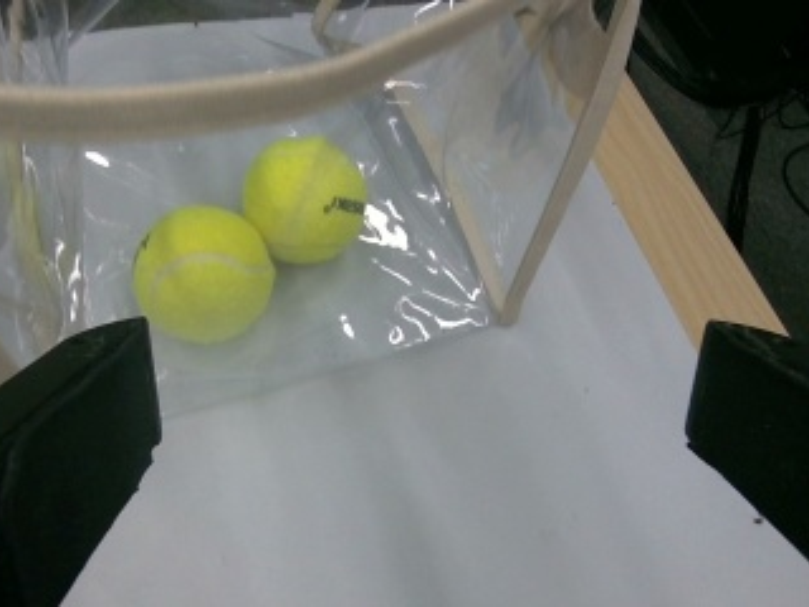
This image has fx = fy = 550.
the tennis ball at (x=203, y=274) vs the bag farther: The tennis ball.
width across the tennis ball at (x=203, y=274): 0.063 meters.
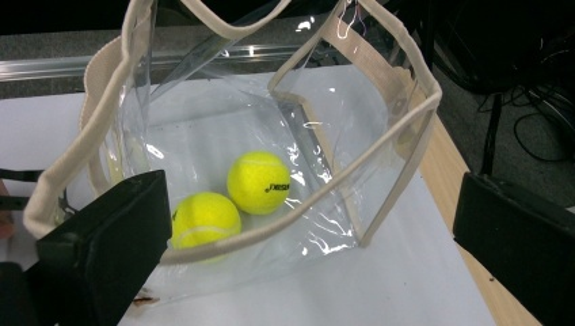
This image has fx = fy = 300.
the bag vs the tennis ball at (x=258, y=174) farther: The bag.
